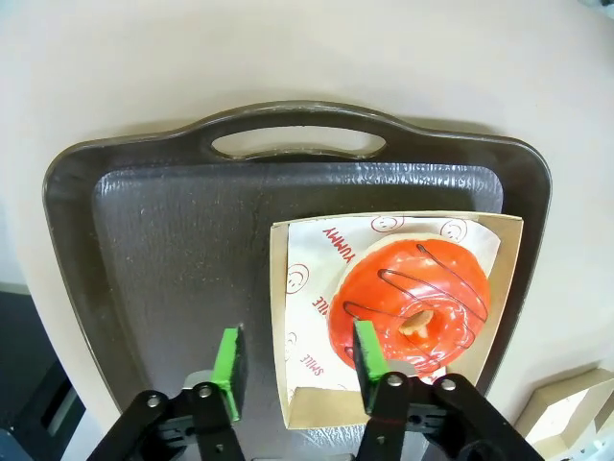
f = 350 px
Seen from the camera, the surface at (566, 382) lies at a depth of 0.27 meters.
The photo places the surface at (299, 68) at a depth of 0.16 meters.
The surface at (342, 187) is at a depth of 0.18 meters.
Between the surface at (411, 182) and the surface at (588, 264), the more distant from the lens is the surface at (588, 264).
